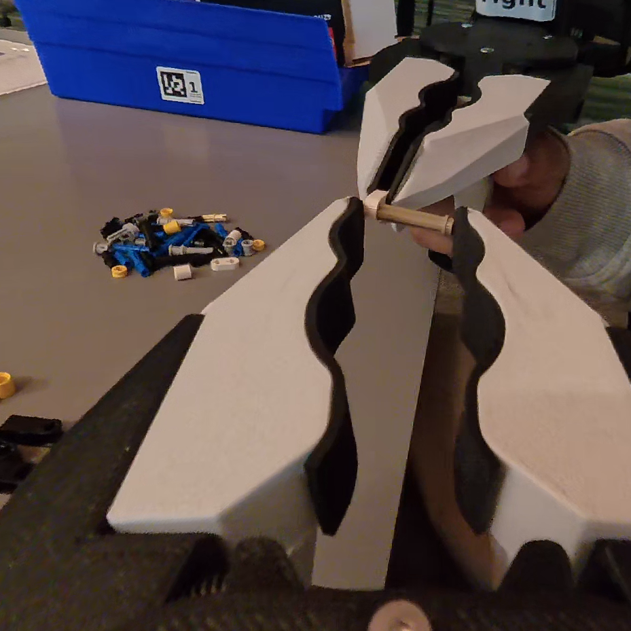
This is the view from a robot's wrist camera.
distance camera to the grey table at pixel (53,289):
31.4 cm
camera range to the short tan axle at pixel (413,216):
14.9 cm
pixel (590,471) vs pixel (306,47) farther:
pixel (306,47)
the grey table at pixel (53,289) to the blue bin at pixel (180,49) straight line:
27.3 cm
deeper of the blue bin at pixel (180,49) and pixel (563,394):
the blue bin at pixel (180,49)
deeper object, pixel (339,18) vs pixel (323,613):
pixel (339,18)
